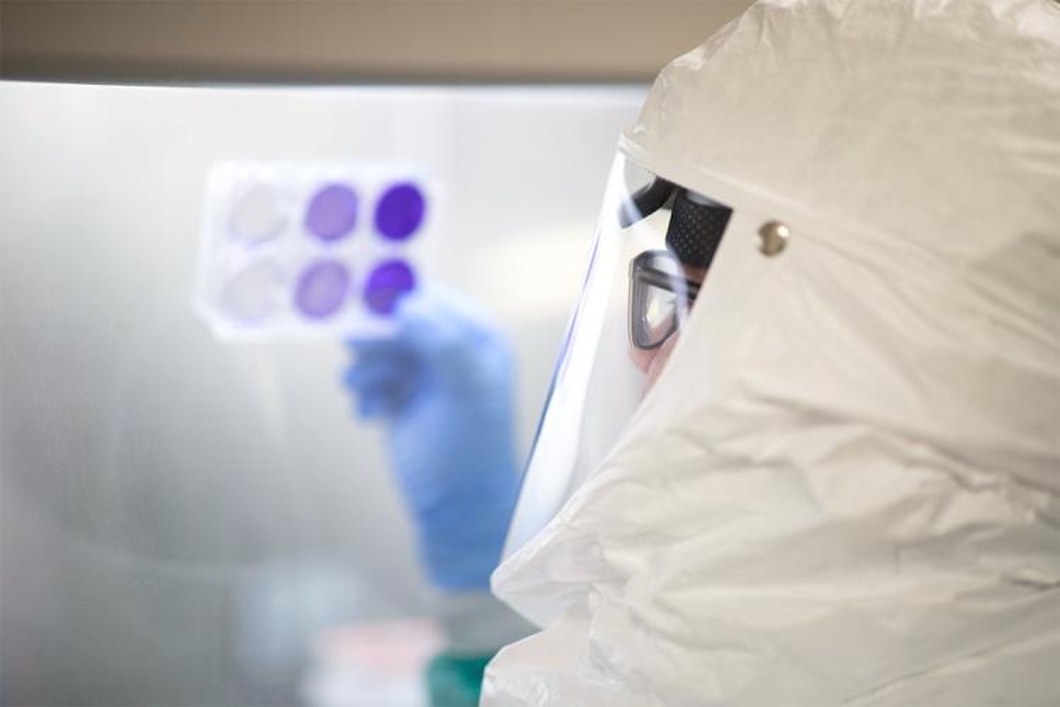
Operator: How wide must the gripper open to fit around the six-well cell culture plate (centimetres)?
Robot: Approximately 9.6 cm
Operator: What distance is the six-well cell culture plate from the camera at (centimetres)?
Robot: Approximately 86.7 cm
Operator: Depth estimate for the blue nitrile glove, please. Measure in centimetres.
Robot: Approximately 97.6 cm
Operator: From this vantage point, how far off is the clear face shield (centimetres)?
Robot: Approximately 75.2 cm
